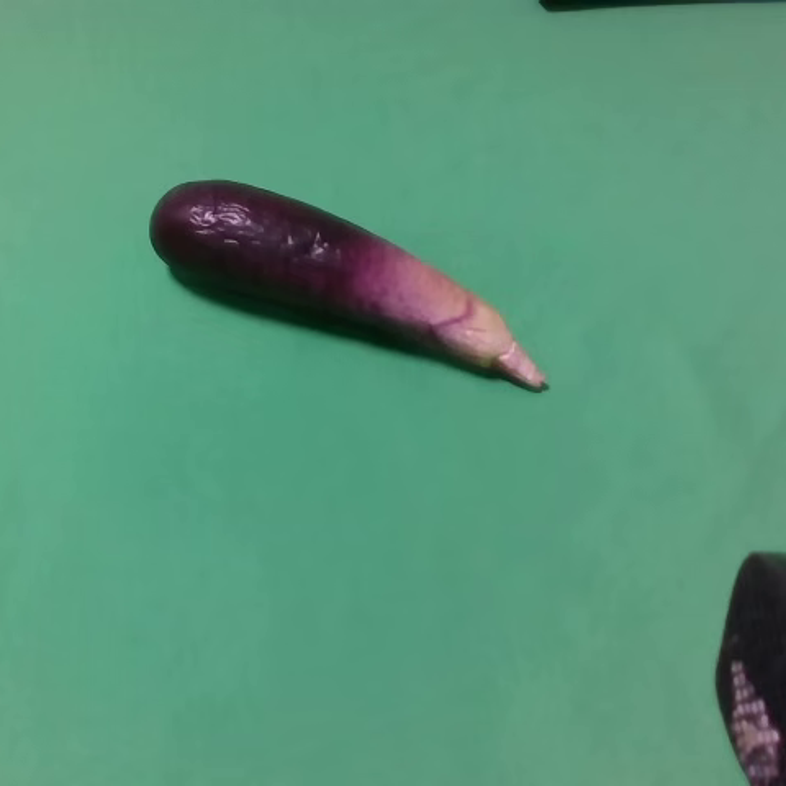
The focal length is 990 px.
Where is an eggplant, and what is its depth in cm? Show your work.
Pixel: (329, 274)
Endpoints: (151, 216), (503, 321)
Size in the image = sqrt((503 - 151)**2 + (321 - 216)**2) = 367 px
Real size ~ 15.3 cm
Distance = focal length * real size / size in the image = 990 * 15.3 / 367 = 41.3 cm
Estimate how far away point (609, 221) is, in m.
0.461
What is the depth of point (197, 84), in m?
0.521
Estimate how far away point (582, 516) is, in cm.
38.5
